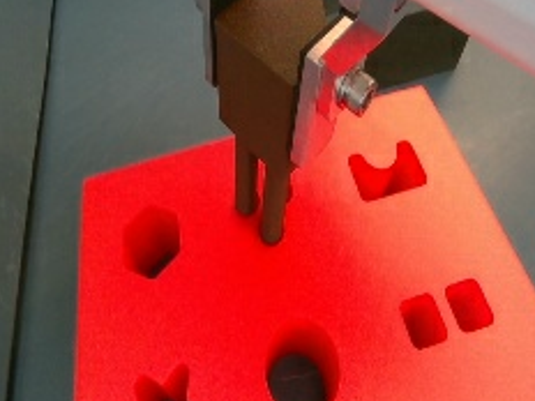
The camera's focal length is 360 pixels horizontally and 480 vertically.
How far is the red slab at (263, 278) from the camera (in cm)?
18.9
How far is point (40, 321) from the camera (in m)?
0.239
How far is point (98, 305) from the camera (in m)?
0.190
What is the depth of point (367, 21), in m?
0.099
